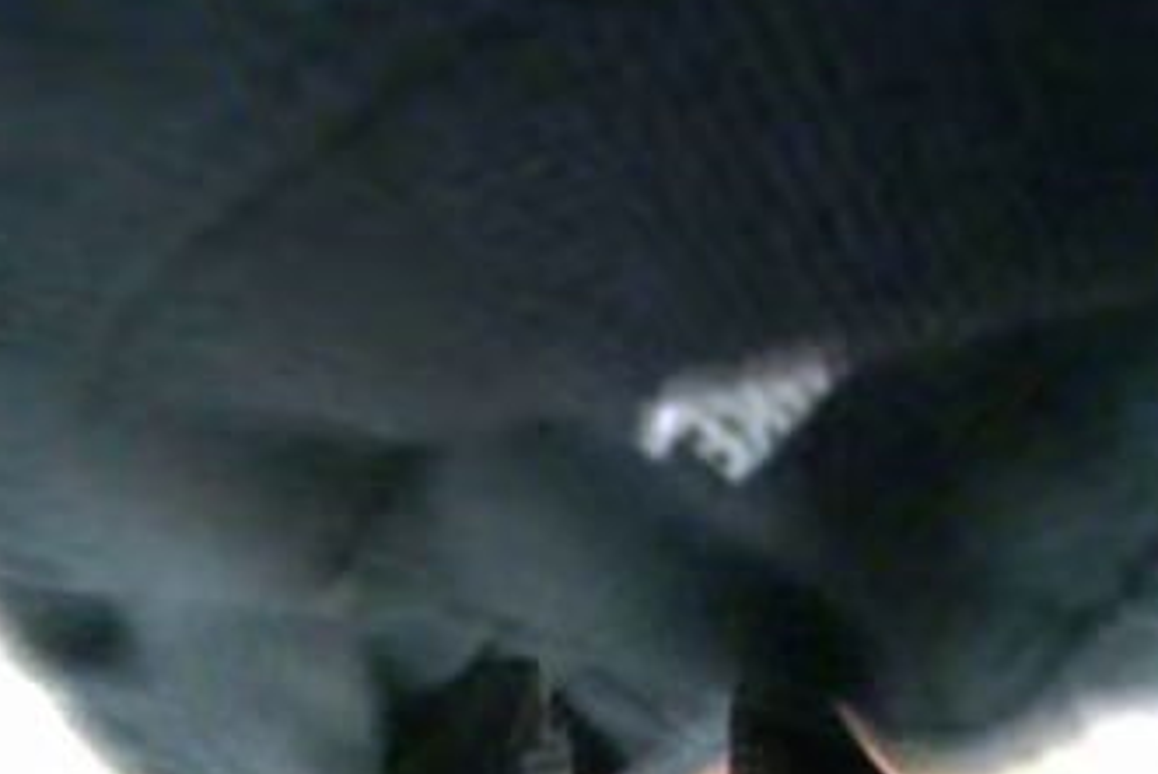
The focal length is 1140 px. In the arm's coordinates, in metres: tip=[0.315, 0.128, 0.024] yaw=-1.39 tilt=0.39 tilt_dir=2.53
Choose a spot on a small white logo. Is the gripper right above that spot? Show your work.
Small white logo: pixel (725, 415)
Going straight down, the gripper lands at: (732, 432)
Gap right in the image ≈ -0.001 m
Gap up in the image ≈ 0.002 m
Image right, in the arm's axes = (cos(yaw), sin(yaw)) = (cos(-1.39), sin(-1.39)) = (0.180, -0.984)
Image up, in the arm's axes = (-sin(yaw), cos(yaw)) = (0.984, 0.180)
Move = gap right * image right + gap up * image up = -0.001 * (0.180, -0.984) + 0.002 * (0.984, 0.180) = (0.002, 0.001) m
Target = tip + move = (0.315, 0.128) + (0.002, 0.001) = (0.317, 0.129) m
Distance to move = sqrt(0.002^2 + 0.001^2) = 0.002 m
Lined up (within 0.02 m)? 0.002 < 0.02, so yes
